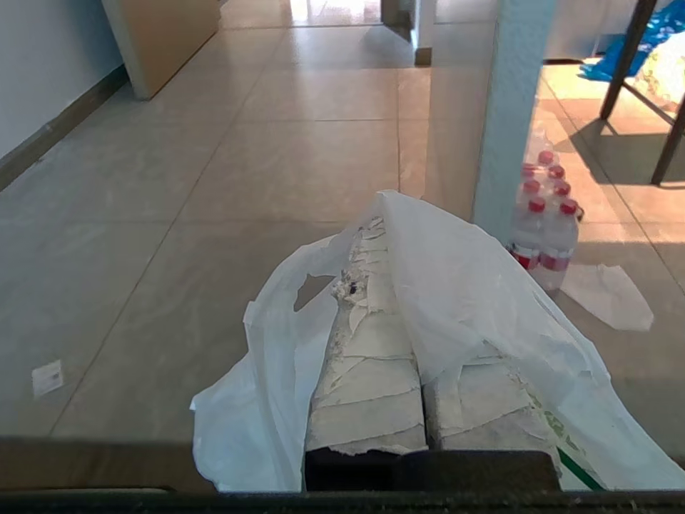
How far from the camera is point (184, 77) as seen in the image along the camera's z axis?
6.907 feet

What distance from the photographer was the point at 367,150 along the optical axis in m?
1.510

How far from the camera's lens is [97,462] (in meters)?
0.771

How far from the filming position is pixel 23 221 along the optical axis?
51.56 inches

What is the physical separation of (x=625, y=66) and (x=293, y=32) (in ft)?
5.650

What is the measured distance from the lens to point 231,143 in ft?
5.245

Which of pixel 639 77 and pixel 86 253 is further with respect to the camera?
pixel 639 77

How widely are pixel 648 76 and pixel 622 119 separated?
0.354 m

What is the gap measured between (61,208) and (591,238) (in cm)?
145.1

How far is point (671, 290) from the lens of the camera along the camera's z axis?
977mm

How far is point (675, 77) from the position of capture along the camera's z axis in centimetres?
167.6

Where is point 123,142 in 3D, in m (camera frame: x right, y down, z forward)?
(-0.770, -0.403, 1.650)

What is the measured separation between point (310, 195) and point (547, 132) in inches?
33.96

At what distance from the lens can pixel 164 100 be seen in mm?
1914

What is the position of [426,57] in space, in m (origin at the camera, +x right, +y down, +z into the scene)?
(0.377, -0.900, 2.067)

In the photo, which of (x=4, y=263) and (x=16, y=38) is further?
(x=16, y=38)
